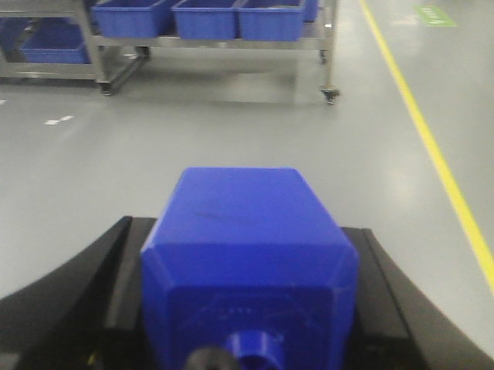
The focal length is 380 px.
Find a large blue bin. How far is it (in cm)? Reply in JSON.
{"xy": [249, 265], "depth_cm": 7.6}
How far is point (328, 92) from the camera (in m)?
2.207
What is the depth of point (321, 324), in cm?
7.5
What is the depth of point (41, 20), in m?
2.643
